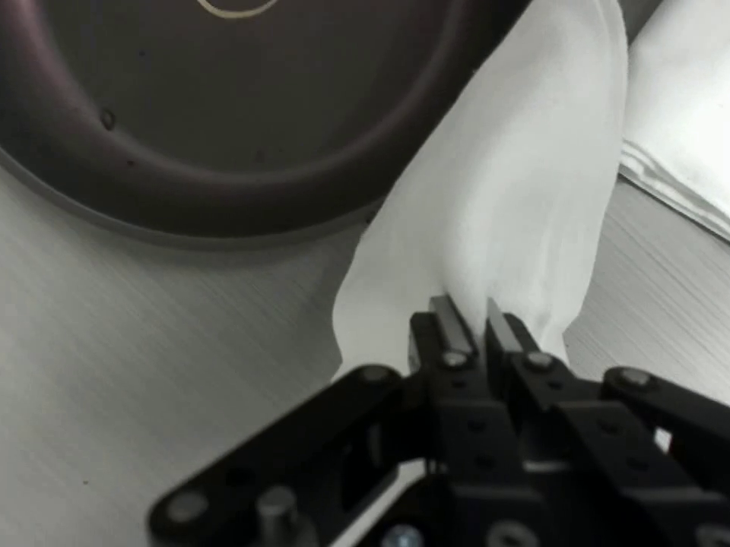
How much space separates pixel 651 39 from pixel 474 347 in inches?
9.37

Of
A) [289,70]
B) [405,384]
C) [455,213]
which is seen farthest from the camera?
[289,70]

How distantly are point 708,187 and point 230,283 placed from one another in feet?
0.870

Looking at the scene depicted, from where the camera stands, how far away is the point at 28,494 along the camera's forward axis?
332 millimetres

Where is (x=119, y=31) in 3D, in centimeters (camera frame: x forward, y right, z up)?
(31.1, -13.7, 13.5)

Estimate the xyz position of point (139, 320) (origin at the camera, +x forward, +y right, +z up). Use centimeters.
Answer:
(32.4, -13.1, -2.8)

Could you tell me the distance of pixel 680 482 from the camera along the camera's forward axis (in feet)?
0.278

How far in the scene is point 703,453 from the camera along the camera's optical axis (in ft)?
0.351

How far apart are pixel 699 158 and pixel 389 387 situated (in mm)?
260

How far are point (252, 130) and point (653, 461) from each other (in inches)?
10.67

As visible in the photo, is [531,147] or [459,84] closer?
[531,147]

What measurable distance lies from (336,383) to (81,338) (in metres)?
0.261

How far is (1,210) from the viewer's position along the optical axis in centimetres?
32.2

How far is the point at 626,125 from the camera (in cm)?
29.2

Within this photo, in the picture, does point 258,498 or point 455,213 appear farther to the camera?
point 455,213

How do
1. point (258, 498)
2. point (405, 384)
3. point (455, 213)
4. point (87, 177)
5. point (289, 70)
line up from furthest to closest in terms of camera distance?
point (289, 70) → point (87, 177) → point (455, 213) → point (405, 384) → point (258, 498)

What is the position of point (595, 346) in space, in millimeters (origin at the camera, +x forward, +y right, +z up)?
(318, 130, -41)

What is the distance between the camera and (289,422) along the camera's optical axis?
0.106 metres

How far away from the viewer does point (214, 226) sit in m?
0.283

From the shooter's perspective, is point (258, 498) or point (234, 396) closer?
point (258, 498)

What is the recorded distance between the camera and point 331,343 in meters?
0.321

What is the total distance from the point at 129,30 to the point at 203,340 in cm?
17.9

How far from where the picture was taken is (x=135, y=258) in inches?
12.66
